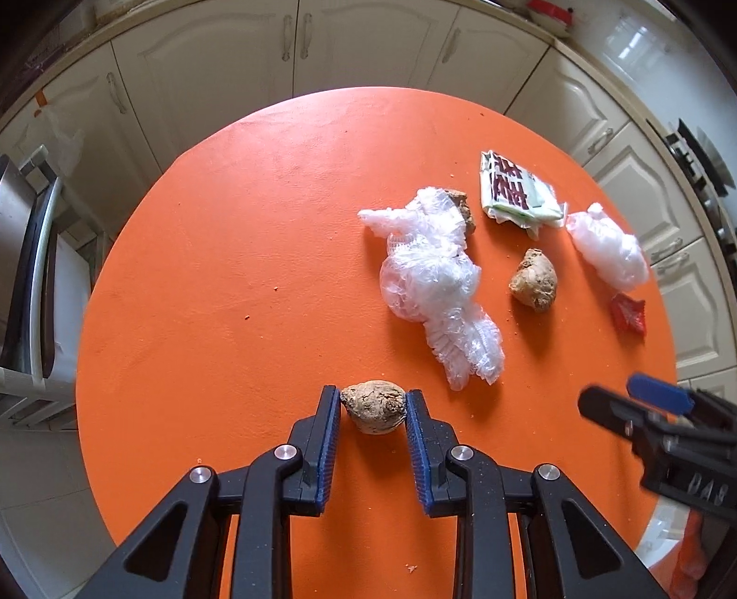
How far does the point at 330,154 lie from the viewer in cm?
18.1

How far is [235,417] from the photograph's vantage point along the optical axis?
11.8 centimetres

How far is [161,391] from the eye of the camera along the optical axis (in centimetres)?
11.4

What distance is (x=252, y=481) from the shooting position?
0.06 m

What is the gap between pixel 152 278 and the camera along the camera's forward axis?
13.2 centimetres

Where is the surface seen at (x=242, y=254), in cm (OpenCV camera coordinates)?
(-6.8, -2.5, 14.6)

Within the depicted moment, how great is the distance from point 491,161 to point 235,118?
762mm

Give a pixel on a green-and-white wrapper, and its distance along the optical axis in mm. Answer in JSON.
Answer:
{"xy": [515, 195], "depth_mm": 179}

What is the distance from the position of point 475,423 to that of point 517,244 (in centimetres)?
12.5

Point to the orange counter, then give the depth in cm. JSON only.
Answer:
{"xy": [229, 285], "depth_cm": 13.9}

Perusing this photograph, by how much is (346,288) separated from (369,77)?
823 millimetres

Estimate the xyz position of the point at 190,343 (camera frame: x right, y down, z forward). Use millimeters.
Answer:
(-89, 20, 126)

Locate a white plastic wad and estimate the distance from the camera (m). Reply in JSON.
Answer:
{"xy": [606, 246], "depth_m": 0.174}

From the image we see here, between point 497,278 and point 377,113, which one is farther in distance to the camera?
point 377,113

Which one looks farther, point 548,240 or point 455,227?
point 548,240

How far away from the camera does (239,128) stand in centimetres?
18.0

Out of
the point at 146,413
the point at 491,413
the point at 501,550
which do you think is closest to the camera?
the point at 501,550

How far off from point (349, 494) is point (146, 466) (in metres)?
0.11

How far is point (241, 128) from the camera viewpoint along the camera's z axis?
0.18 meters

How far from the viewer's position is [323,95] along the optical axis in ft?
0.68
